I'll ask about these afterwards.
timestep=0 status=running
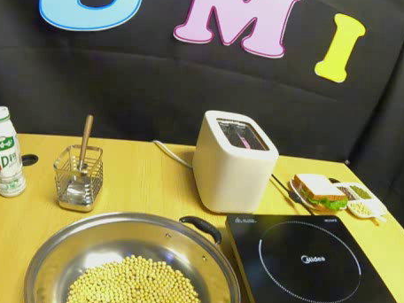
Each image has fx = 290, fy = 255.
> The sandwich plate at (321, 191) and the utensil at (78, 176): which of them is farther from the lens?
sandwich plate
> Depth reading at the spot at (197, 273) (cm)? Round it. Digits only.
39
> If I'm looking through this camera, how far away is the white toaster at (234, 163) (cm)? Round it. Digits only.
51
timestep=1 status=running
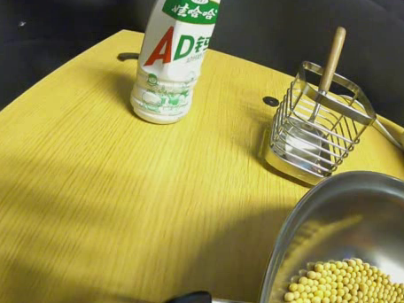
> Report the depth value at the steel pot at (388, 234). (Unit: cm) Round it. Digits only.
20
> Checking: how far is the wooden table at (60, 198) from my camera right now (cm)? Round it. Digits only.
19
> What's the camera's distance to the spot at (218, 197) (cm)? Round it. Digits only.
23
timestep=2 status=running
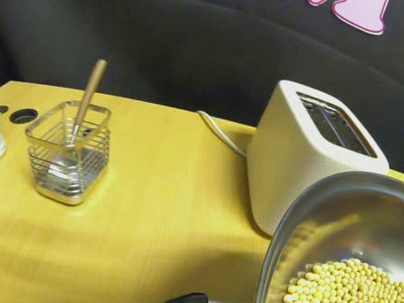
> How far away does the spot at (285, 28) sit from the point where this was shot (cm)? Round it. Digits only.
57
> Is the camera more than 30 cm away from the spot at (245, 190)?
yes
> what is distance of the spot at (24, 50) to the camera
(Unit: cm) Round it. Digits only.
57
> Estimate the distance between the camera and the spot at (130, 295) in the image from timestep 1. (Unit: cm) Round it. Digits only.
15
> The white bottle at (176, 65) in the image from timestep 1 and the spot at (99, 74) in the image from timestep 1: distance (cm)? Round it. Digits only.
15
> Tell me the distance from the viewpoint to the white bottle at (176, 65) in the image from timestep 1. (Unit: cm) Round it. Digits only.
24
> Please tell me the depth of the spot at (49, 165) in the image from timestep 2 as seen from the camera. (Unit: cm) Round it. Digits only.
31
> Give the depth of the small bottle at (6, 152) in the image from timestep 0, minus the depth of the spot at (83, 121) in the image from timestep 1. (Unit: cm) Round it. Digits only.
19
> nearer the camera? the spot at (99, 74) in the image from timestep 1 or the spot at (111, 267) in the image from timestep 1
spot at (111, 267) in the image from timestep 1
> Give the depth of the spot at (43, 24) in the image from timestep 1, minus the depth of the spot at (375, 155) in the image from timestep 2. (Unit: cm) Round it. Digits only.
21
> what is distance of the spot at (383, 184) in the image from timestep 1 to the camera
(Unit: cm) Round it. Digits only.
19
